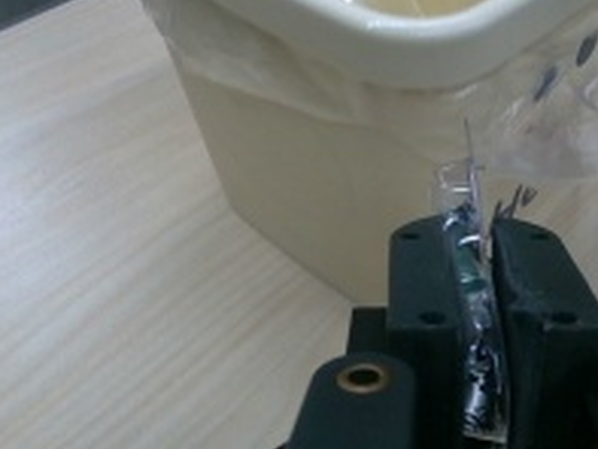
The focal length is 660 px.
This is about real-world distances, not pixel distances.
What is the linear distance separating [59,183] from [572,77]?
263 millimetres

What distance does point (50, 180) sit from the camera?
1.203 feet

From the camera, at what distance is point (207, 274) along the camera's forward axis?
12.22 inches

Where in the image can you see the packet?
(478, 323)

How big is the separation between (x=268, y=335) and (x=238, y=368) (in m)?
0.019

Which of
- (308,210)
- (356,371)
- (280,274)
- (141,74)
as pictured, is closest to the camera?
(356,371)

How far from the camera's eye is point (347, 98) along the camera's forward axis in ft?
0.616

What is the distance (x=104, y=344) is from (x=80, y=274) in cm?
4.3

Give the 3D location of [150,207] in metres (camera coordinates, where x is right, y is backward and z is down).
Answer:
(-0.071, -0.344, -0.008)

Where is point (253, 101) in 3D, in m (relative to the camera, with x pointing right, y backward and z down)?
(-0.015, -0.235, -0.042)

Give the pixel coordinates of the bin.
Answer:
(383,16)

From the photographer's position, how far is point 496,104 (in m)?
0.186

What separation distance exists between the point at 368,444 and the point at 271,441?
0.201 meters

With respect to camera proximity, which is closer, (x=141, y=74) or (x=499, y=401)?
(x=499, y=401)

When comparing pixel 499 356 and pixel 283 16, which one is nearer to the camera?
pixel 499 356

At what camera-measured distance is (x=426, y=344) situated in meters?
0.077

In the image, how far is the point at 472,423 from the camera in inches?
3.25

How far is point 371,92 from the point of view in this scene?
0.588 feet

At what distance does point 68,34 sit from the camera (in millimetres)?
461
